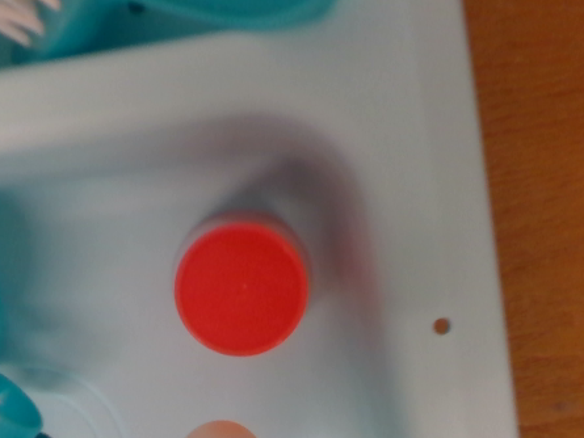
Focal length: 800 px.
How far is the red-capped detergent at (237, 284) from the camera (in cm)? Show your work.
Physical size ~ 3.0 cm
Edge pixels: (173, 284), (307, 284)
Apparent size = 307 - 173 = 134 px
Distance from the camera = focal length * physical size / apparent size = 800 * 3.0 / 134 = 17.9 cm
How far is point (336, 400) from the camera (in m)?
0.237
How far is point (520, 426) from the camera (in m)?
0.278
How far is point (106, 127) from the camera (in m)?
0.175
